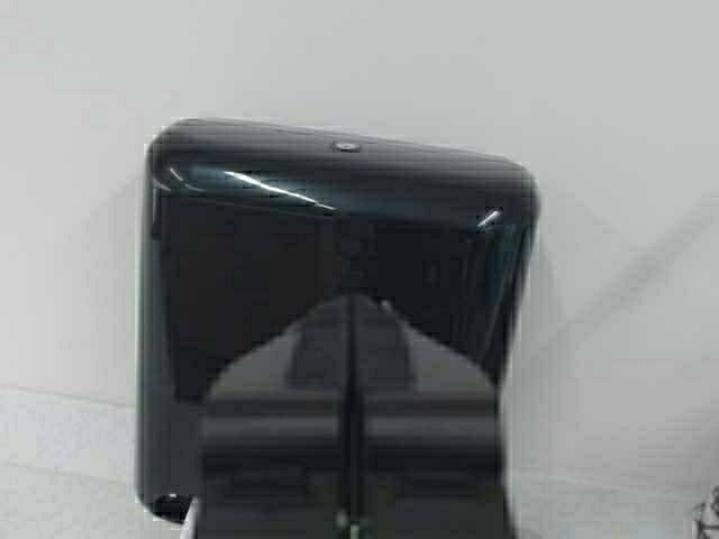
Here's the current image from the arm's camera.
Q: How far away from the viewer does the surface at 538,286 sit (cm)? Number only.
A: 69.8
Q: Locate the black paper towel dispenser and estimate the distance from the camera (cm).
A: 338,248, 53.5 cm
